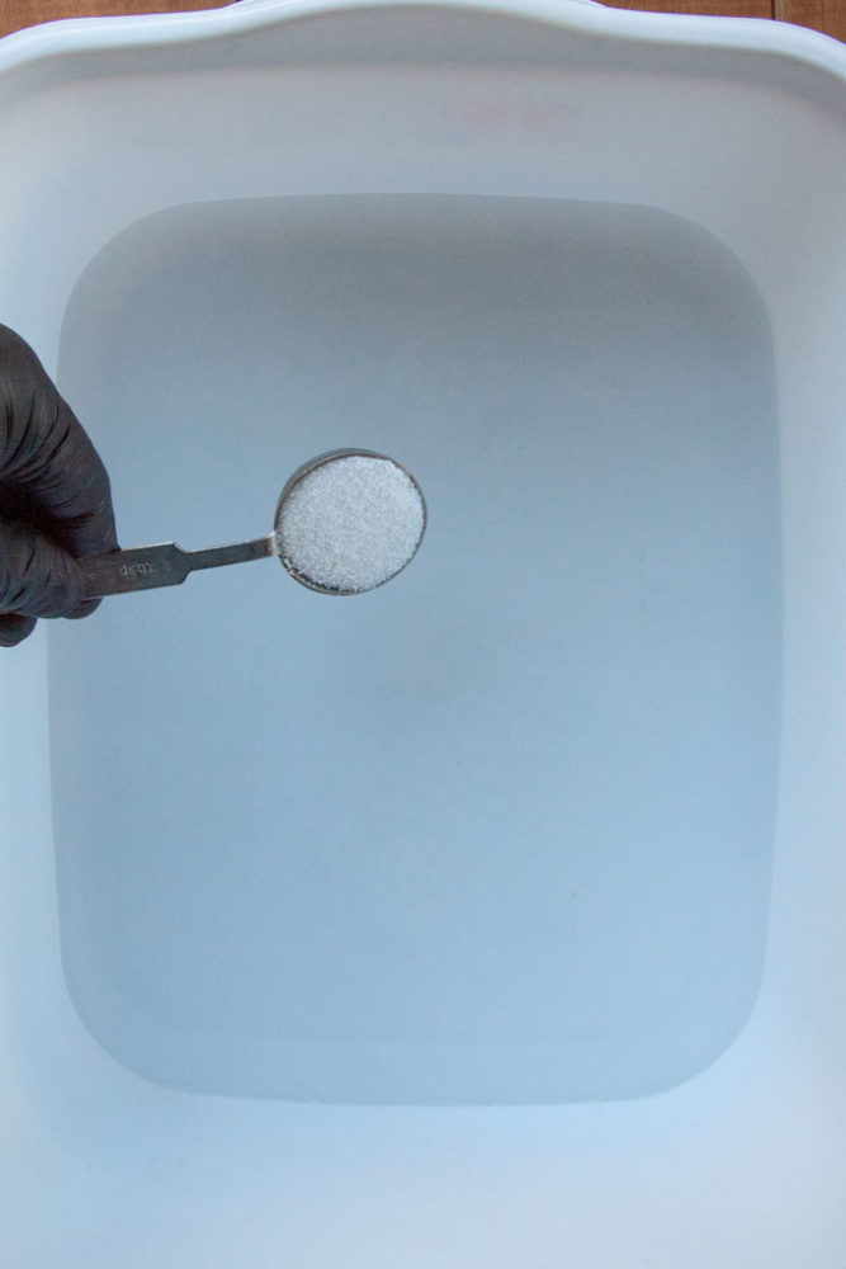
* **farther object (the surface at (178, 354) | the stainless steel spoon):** surface at (178, 354)
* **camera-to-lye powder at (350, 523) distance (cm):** 46.0
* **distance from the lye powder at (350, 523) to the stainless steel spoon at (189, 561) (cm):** 5.2
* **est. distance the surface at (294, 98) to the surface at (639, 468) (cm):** 16.8
